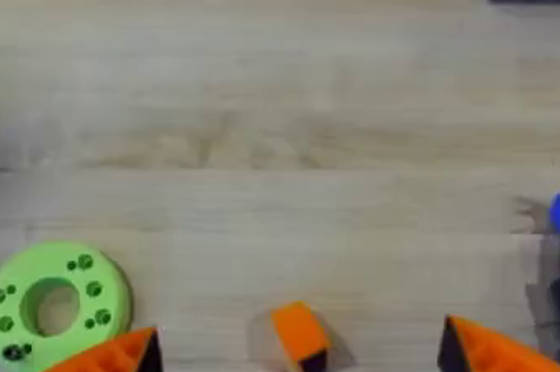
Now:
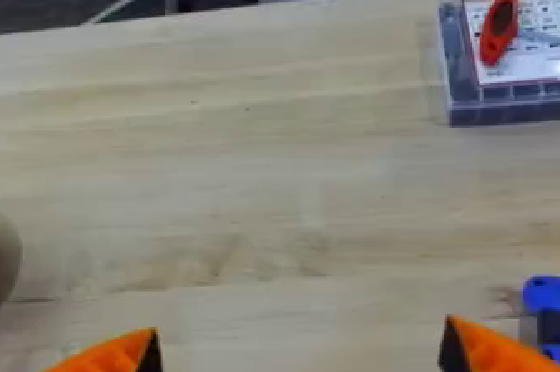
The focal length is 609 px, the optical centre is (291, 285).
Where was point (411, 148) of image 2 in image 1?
[441, 24]
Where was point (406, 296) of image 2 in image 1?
[418, 199]
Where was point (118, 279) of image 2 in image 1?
[92, 153]
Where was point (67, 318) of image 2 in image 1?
[32, 193]
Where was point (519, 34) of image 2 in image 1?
out of view
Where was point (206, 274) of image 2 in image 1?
[193, 156]
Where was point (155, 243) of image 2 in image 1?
[136, 113]
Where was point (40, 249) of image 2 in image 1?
[1, 110]
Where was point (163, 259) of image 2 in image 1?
[145, 134]
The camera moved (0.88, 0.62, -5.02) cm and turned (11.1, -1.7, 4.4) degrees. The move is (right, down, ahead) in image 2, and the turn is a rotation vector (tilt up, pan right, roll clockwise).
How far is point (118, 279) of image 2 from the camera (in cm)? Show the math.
In image 1: (92, 153)
Lens distortion: small
Without the rotation = (92, 153) rotated by (-11.1, 1.7, -4.4) degrees = (111, 288)
Shift in y = 288 - 279 = 9 px, too small to triangulate
Estimated depth: about 48.3 cm
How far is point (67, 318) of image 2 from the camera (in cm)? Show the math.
In image 1: (32, 193)
Lens distortion: small
Without the rotation = (32, 193) rotated by (-11.1, 1.7, -4.4) degrees = (53, 331)
Shift in x = 53 - 67 = -14 px
Pixels from centre = 53 - 291 = -238 px
Depth = (focal length * move right - pixels from centre * move ahead) / shift = (609 * 0.88 - (-238) * (-5.02)) / (-14) = (535.92 - 1194.76) / (-14) = -658.84 / (-14) = 47.1 cm
